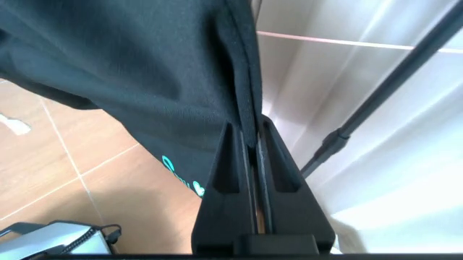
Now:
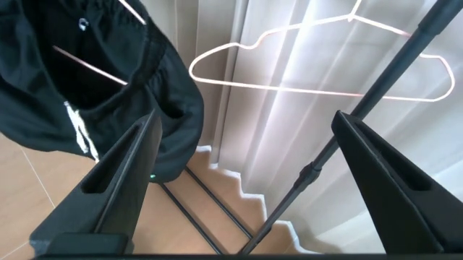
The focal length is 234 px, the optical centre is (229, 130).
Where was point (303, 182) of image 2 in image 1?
[326, 151]
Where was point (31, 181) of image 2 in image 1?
[52, 137]
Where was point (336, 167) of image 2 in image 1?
[362, 142]
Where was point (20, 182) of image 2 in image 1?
[42, 137]
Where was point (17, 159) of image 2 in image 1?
[39, 115]
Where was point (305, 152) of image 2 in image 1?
[329, 123]
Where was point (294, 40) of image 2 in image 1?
out of view
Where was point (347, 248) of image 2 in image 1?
[364, 228]
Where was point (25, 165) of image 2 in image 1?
[47, 122]
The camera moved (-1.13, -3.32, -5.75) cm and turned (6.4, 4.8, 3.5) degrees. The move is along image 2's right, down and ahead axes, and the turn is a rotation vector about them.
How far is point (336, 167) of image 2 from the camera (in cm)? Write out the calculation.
Same point in image 1: (362, 142)
Lens distortion: small
Corrected for the turn = (362, 142) rotated by (-6.4, -4.8, -3.5) degrees = (340, 160)
Shift in y = 160 - 167 = -7 px, too small to triangulate
Depth: about 80.7 cm
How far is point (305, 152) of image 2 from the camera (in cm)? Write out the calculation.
Same point in image 1: (329, 123)
Lens distortion: small
Corrected for the turn = (329, 123) rotated by (-6.4, -4.8, -3.5) degrees = (307, 144)
Shift in y = 144 - 152 = -8 px, too small to triangulate
Depth: about 86.2 cm
